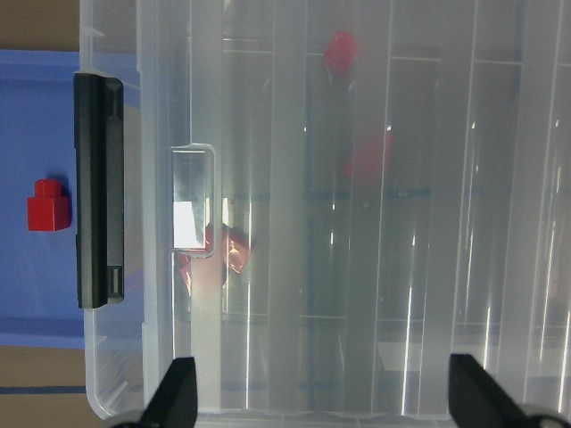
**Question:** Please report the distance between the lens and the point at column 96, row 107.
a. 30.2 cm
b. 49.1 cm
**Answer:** a

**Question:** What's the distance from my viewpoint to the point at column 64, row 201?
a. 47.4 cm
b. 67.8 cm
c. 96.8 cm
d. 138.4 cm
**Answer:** a

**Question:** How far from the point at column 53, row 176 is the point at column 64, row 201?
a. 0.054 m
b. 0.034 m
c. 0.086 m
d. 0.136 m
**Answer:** b

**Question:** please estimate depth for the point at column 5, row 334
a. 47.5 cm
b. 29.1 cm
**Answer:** a

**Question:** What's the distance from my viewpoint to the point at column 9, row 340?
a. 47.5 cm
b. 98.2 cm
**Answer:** a

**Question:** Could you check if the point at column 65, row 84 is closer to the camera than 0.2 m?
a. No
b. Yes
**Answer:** a

